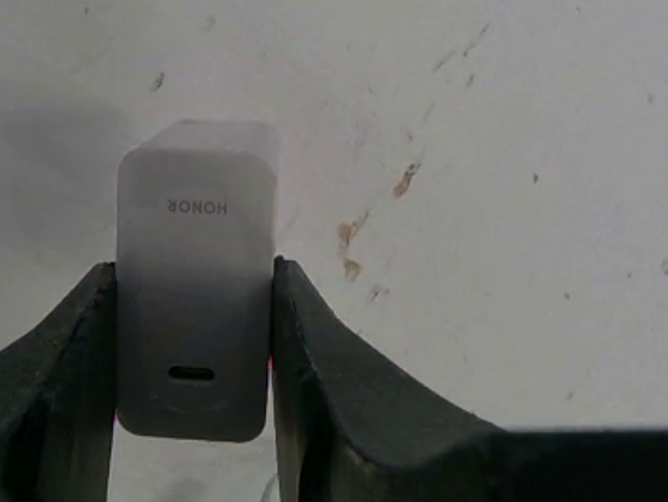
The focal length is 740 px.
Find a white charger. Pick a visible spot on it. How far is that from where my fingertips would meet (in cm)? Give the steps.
Where the fingertips would meet: at (199, 273), depth ~ 14.8 cm
White charger: at (195, 259), depth ~ 13.2 cm
Ahead = object depth - fingertip depth = 13.2 - 14.8 = -1.6 cm
Right of the fingertips ~ 0.0 cm
Down from the fingertips ~ -0.5 cm
Straight-line distance = sqrt(ahead**2 + right**2 + down**2) = sqrt((-1.6)**2 + 0.0**2 + (-0.5)**2) = 1.7 cm
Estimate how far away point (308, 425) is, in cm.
8.9
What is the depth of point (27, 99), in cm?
22.7
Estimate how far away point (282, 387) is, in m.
0.125
